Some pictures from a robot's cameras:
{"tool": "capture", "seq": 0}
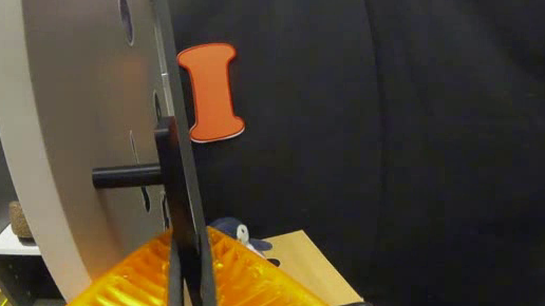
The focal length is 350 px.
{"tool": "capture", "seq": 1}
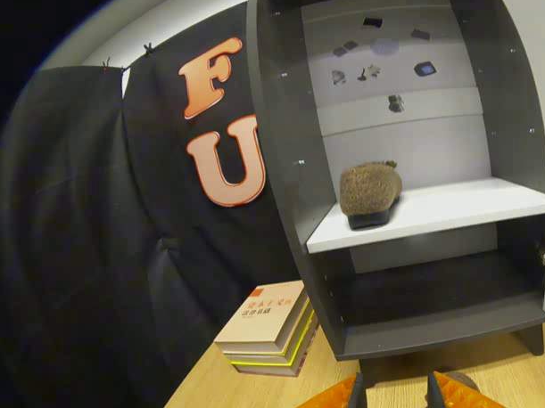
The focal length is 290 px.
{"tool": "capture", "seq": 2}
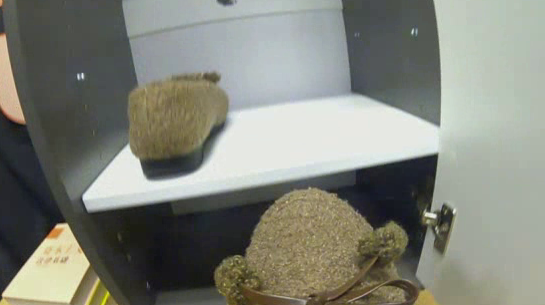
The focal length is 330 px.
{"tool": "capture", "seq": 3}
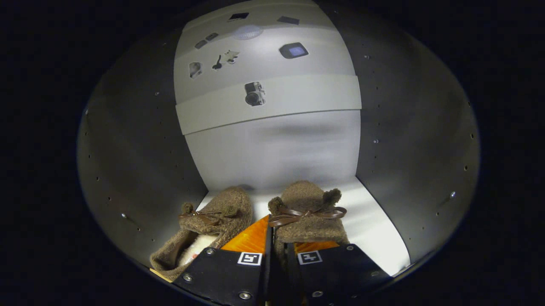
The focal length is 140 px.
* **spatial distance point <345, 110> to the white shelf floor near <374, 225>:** 213 mm
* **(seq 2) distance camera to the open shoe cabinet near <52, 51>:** 226 mm
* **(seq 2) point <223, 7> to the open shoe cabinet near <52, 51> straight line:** 298 mm
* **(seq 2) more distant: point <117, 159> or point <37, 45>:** point <117, 159>
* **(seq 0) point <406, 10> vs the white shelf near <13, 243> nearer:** the white shelf near <13, 243>
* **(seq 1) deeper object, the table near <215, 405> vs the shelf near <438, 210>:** the table
